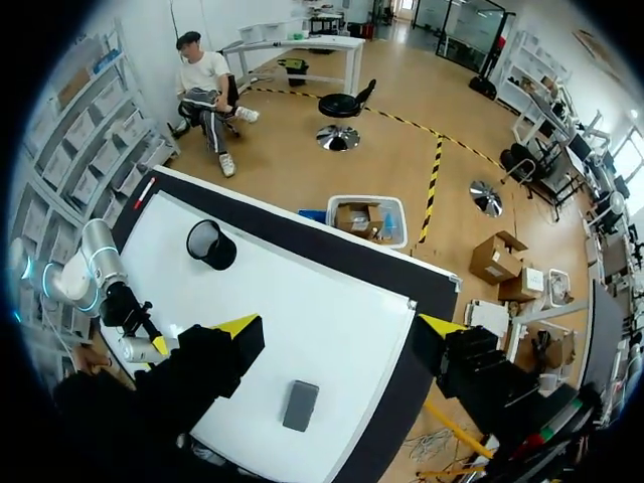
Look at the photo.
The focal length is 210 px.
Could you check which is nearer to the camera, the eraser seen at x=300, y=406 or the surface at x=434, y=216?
Depth-wise, of the eraser seen at x=300, y=406 and the surface at x=434, y=216, the nearer is the eraser seen at x=300, y=406.

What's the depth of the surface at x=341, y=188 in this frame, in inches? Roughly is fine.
The distance from the camera to the surface at x=341, y=188 is 59 inches.

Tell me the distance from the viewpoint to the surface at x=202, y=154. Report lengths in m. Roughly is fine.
From the lens, the surface at x=202, y=154 is about 1.67 metres away.

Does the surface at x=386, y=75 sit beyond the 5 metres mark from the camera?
No.

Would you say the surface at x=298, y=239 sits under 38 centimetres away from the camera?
No.

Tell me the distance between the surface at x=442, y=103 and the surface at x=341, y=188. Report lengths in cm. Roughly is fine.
Measured in 3D, the distance from the surface at x=442, y=103 to the surface at x=341, y=188 is 215 centimetres.

